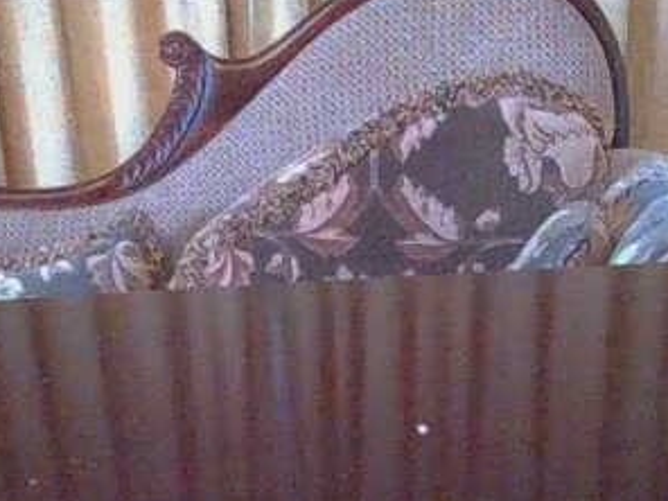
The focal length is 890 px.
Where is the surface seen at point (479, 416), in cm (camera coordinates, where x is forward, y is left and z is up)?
(31.9, -5.2, -6.0)

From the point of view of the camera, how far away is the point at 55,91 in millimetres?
2109

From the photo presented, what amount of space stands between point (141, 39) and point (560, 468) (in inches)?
78.28

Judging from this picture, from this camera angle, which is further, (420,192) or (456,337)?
(420,192)

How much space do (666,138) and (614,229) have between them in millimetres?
1191

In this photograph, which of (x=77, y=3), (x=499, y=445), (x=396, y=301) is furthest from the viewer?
(x=77, y=3)

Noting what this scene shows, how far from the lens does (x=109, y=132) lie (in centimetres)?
217.2

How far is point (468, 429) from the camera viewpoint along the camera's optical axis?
30.8cm

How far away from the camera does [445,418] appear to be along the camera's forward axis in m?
0.318

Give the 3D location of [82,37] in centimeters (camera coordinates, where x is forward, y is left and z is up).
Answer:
(211.0, 59.5, 49.9)

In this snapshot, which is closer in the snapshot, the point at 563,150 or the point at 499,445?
the point at 499,445

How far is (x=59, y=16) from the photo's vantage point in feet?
6.833

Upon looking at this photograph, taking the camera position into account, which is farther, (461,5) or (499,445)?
(461,5)

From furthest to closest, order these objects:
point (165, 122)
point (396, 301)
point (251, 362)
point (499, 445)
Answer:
point (165, 122) > point (396, 301) > point (251, 362) > point (499, 445)

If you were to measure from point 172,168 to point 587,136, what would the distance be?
0.728 metres

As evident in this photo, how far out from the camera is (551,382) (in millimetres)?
347

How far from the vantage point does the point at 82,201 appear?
64.58 inches

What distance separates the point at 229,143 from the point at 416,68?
35.6cm

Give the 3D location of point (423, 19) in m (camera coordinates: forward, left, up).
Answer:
(1.606, -0.152, 0.397)

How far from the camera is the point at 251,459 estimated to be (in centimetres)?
29.2

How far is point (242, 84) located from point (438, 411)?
1.397 meters

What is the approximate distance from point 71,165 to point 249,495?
78.91 inches

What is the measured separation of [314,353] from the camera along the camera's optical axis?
15.34 inches
